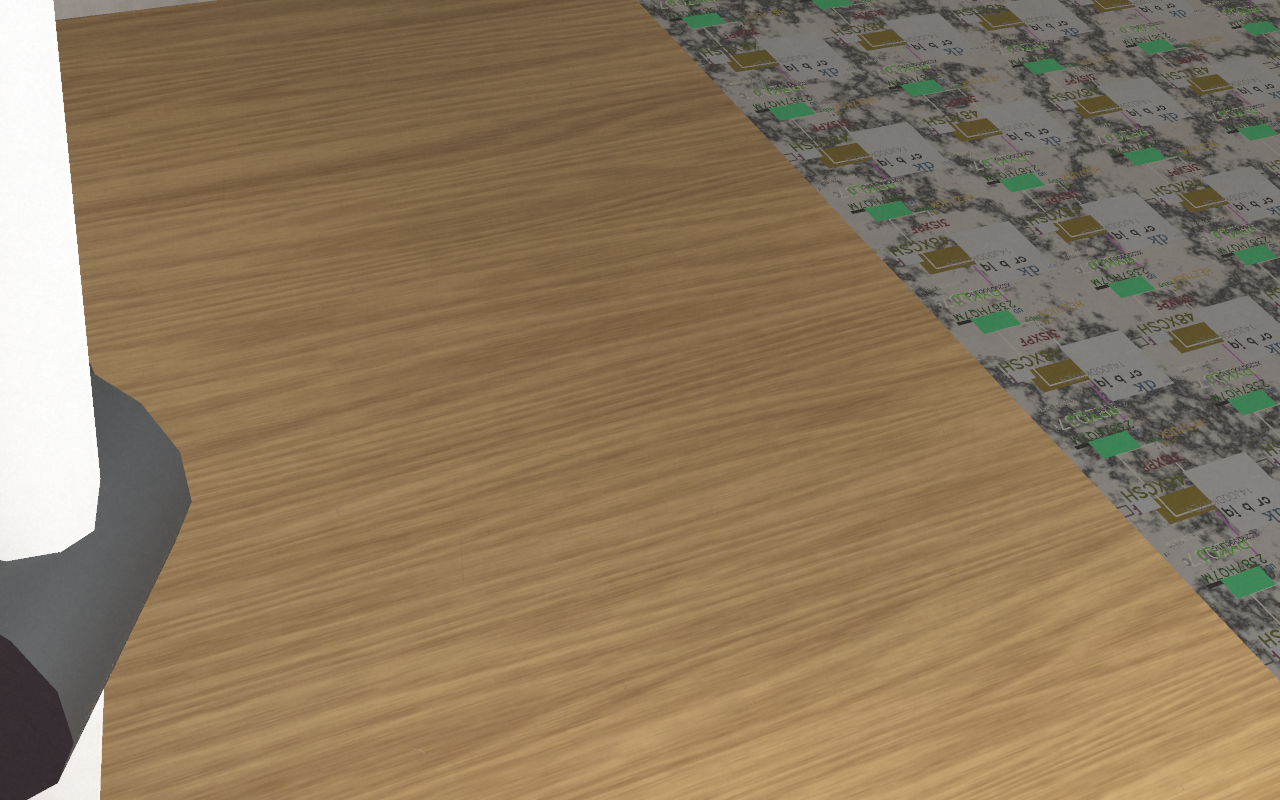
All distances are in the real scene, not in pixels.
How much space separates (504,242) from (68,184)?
1.643 ft

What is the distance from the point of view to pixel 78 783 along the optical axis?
1.465ft

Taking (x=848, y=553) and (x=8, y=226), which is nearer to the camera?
(x=8, y=226)

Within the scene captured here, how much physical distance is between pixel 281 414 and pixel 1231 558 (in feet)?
4.617

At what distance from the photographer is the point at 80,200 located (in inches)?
32.42

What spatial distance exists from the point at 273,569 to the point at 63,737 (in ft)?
1.005

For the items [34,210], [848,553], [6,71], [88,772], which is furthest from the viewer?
[848,553]

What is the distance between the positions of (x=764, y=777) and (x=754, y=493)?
13.5 cm

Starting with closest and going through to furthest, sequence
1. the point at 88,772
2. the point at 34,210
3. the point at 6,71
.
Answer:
the point at 6,71
the point at 34,210
the point at 88,772

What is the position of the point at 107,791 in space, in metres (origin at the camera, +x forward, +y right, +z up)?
(0.617, -0.162, -0.119)

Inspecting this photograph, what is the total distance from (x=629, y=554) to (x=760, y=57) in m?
1.816

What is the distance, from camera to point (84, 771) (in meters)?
0.447

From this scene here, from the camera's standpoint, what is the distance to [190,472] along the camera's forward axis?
2.372ft

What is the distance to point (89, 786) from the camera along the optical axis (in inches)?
17.87

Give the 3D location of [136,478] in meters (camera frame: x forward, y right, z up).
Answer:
(0.420, -0.104, -0.016)

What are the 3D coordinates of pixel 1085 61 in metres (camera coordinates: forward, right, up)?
(2.635, 0.578, 0.439)

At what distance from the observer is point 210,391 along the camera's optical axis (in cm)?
75.6

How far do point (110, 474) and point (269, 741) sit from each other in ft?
0.814

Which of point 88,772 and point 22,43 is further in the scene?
point 88,772

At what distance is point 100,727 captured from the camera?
17.86 inches

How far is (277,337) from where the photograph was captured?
78.5 cm

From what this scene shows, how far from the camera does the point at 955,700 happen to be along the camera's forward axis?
71.4cm
